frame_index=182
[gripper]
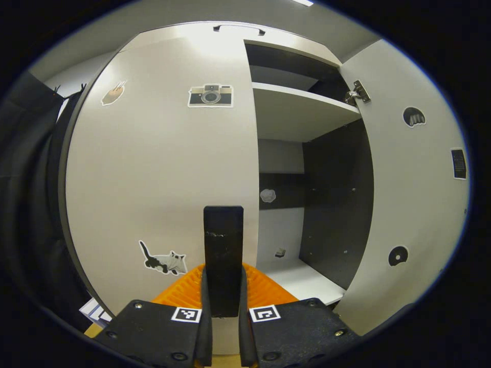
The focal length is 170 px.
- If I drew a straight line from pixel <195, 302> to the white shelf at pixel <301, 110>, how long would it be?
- 346 millimeters.
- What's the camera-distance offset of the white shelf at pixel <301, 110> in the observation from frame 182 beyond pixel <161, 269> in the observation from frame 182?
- 131 millimeters.
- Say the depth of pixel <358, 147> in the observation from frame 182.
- 287 millimeters.
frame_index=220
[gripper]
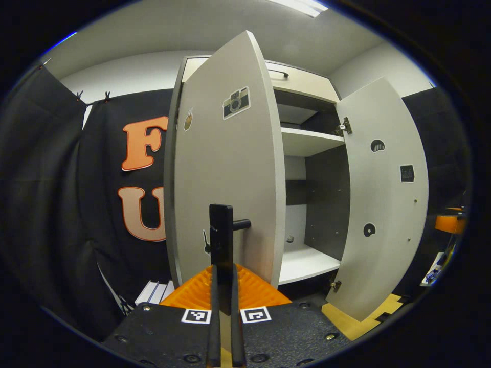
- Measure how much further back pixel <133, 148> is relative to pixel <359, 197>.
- 219 millimeters.
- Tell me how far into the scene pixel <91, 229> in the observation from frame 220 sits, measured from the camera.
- 466 millimeters.
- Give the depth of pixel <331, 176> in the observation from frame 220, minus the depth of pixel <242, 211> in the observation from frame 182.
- 301 millimeters.
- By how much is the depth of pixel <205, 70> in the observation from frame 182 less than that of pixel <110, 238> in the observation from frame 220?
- 329 millimeters.
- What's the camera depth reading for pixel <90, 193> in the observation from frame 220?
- 475 millimeters.
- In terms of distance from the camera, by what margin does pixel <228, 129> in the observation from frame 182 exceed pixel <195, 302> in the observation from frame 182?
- 95 millimeters.
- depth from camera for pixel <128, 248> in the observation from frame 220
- 512 millimeters.
